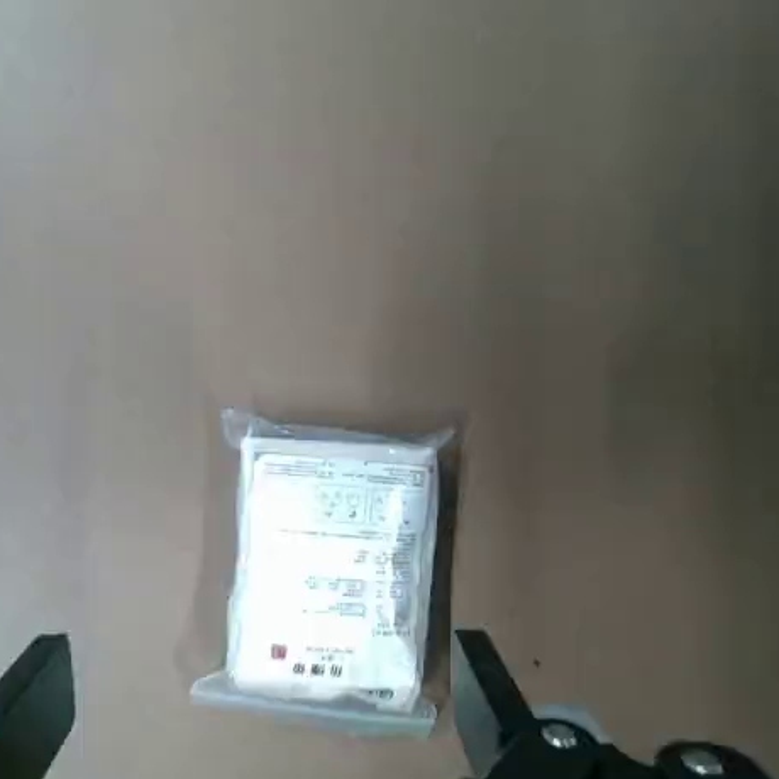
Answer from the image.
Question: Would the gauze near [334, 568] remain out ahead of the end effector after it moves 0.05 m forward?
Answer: Yes

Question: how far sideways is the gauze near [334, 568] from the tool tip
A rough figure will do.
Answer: Maybe 0.02 m right.

